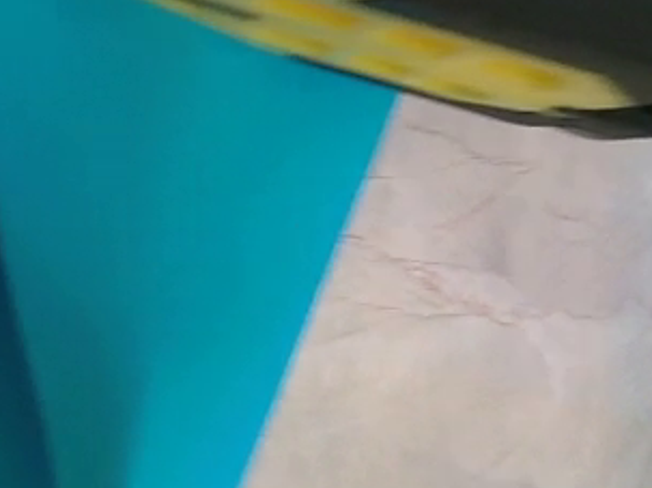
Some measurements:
How far from the camera would you say the sheet @ (140, 250) is, in mm? Roughly is fine. Answer in JSON. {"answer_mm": 110}
How far from the camera would you say point (181, 235) is, in mm? Roughly is fine. Answer in JSON. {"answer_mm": 115}
How far from the camera would you say point (233, 282) is, in mm? Roughly is fine. Answer in JSON. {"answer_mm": 124}
How far from the camera would you say point (502, 366) is, in mm? Roughly is fine. Answer in JSON. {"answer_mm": 201}
